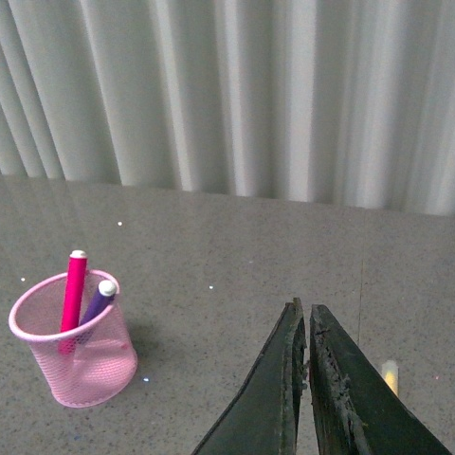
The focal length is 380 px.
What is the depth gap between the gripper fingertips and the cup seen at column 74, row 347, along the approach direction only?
~141 millimeters.
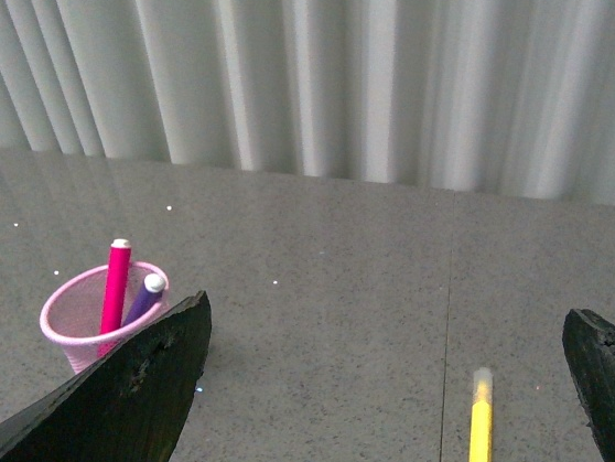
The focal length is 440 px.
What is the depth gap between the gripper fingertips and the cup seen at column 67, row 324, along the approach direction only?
~167 millimeters.
